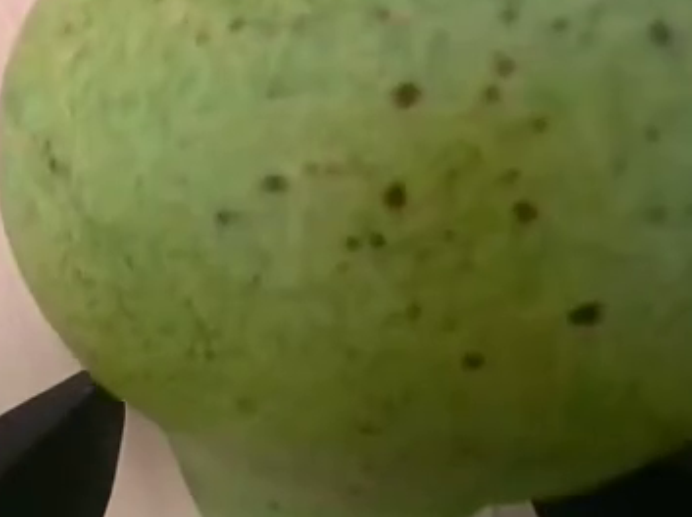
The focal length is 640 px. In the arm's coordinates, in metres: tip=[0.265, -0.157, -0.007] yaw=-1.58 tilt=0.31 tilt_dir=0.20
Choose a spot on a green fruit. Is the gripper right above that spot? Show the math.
Green fruit: at (438, 179)
Going straight down, the gripper lands at: (316, 399)
Offset right in the picture ≈ 0.008 m
Offset up in the picture ≈ 0.030 m
Picture right, in the arm's axes = (cos(yaw), sin(yaw)) = (cos(-1.58), sin(-1.58)) = (-0.009, -1.000)
Picture up, in the arm's axes = (-sin(yaw), cos(yaw)) = (1.000, -0.009)
Move = offset right * picture right + offset up * picture up = 0.008 * (-0.009, -1.000) + 0.030 * (1.000, -0.009) = (0.030, -0.008) m
New position = tip + move = (0.265, -0.157) + (0.030, -0.008) = (0.295, -0.165) m
Length of the move = sqrt(0.030^2 + (-0.008)^2) = 0.031 m
Lined up (within 0.02 m)? 0.031 >= 0.02, so no
